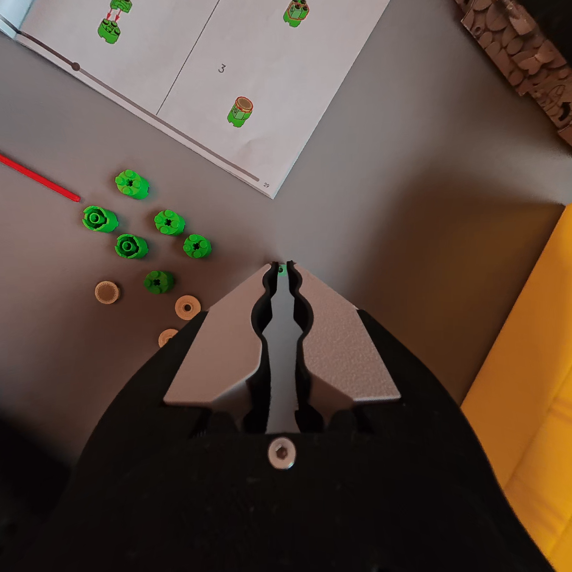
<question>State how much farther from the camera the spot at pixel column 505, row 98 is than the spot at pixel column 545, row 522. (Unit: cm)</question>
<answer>5.8</answer>
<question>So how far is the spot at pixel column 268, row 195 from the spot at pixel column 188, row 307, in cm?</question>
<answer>9.7</answer>
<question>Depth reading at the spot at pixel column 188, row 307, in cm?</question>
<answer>17.0</answer>
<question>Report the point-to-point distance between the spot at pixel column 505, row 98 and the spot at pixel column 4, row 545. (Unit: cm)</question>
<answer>44.4</answer>
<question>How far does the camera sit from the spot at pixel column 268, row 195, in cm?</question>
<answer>16.7</answer>
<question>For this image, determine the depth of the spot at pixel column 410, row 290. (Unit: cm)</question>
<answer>17.4</answer>
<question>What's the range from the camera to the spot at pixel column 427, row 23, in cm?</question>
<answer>16.2</answer>
